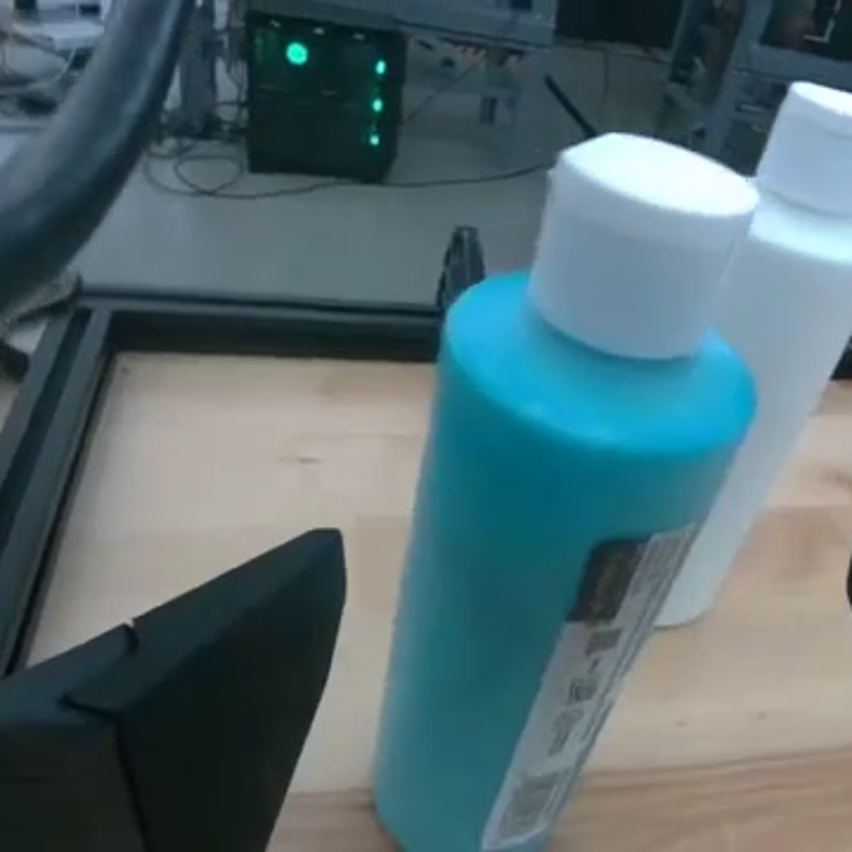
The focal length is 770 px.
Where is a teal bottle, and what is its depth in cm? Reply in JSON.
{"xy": [564, 545], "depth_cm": 10.7}
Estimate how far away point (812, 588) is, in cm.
28.2
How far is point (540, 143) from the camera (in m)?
3.346
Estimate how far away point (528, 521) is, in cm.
10.5
